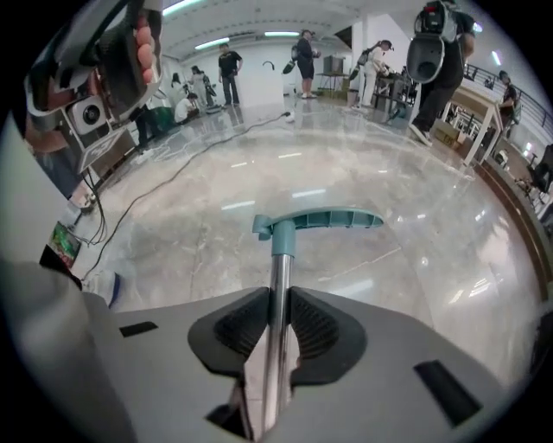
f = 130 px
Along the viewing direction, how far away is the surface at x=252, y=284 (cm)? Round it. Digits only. 21
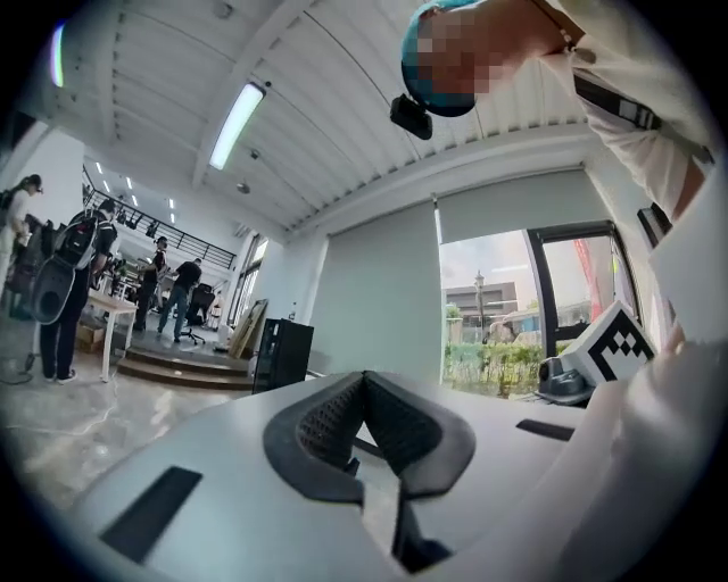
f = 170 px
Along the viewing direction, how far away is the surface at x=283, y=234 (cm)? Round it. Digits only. 355
